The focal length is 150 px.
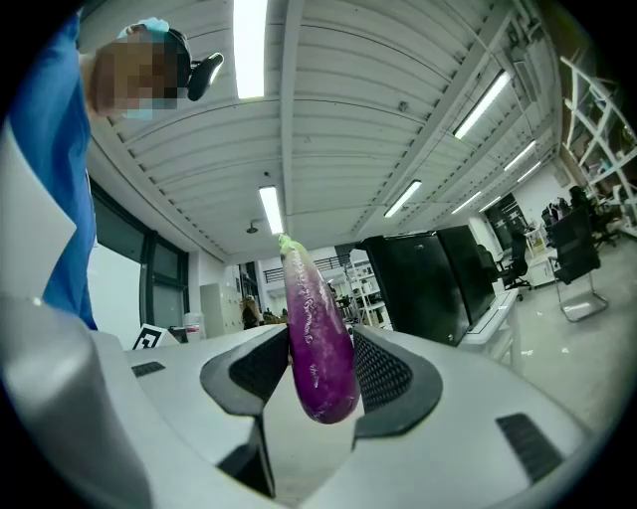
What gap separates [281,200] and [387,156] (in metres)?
1.95

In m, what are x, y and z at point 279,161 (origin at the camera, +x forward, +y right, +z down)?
(1.777, -0.553, -1.229)

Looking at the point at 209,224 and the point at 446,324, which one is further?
the point at 209,224

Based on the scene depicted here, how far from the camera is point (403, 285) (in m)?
0.43

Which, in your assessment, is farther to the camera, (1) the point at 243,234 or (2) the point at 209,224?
(1) the point at 243,234

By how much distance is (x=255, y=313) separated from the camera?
3.90 metres

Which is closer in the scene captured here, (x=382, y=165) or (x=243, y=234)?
(x=382, y=165)

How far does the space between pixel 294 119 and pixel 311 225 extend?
2437mm

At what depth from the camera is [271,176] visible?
1972 mm

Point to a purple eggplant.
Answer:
[317, 343]

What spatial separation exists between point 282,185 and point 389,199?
238.6cm

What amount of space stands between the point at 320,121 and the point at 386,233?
4.15m

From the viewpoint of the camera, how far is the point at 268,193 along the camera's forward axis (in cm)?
178.5

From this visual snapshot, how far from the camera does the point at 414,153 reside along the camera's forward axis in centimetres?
189.4

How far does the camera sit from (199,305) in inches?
88.96

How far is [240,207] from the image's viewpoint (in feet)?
7.76

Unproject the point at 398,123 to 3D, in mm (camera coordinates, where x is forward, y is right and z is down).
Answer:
(1512, 1052, -1761)

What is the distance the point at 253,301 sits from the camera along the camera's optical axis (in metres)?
4.08
